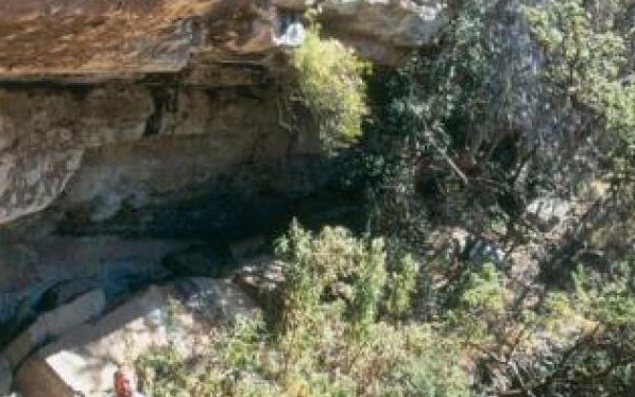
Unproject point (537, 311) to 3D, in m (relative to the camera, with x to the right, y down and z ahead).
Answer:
(1.73, 0.89, 7.80)

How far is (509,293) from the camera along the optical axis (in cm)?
820

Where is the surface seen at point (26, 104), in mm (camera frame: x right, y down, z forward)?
(-1832, -591, 6244)

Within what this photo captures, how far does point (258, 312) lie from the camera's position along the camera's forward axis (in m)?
7.07

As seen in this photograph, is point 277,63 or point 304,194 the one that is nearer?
point 277,63

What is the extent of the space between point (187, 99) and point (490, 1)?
255cm

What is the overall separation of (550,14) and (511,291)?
2299 mm

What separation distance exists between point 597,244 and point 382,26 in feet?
8.77

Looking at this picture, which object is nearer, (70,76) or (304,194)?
(70,76)

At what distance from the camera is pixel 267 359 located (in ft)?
22.0

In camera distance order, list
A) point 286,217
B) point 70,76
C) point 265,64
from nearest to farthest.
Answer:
point 70,76
point 265,64
point 286,217

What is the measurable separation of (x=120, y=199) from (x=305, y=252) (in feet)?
5.45

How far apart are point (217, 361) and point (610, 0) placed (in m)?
4.33

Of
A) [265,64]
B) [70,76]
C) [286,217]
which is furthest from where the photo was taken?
[286,217]

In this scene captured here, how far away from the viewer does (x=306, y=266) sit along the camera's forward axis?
279 inches

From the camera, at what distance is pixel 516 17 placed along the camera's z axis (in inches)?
318

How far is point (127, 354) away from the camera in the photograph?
21.7ft

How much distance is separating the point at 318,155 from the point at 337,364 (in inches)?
101

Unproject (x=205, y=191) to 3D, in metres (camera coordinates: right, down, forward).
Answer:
(-0.95, -0.06, 8.42)

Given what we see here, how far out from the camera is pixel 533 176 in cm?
870

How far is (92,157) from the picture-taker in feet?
24.5

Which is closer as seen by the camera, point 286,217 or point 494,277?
point 494,277

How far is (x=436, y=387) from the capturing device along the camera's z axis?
21.5ft
